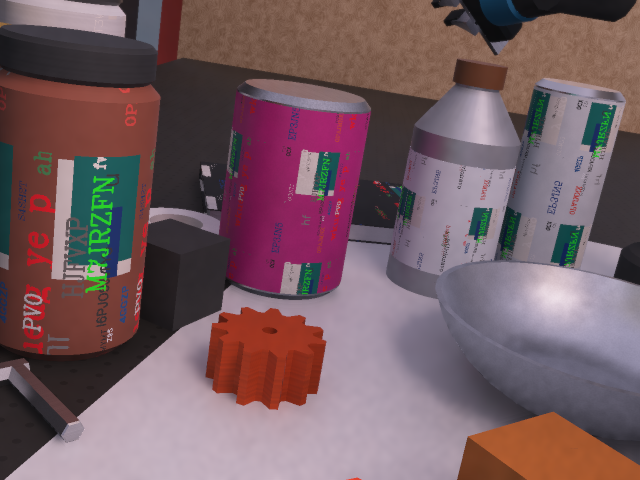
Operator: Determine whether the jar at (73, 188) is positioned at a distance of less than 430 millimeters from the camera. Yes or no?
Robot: Yes
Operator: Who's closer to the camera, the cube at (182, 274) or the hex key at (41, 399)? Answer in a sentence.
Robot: The hex key is nearer the lens.
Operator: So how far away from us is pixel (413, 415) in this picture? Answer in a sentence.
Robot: Pixel (413, 415) sits about 330 millimeters away.
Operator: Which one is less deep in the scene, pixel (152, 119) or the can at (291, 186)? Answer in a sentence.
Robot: That's pixel (152, 119).
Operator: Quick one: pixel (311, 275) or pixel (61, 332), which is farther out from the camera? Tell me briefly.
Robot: Pixel (311, 275), I'd say.
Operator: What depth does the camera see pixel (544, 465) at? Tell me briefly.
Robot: About 228 millimeters from the camera.
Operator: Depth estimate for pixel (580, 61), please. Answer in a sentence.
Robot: I'd say 1497 millimeters.
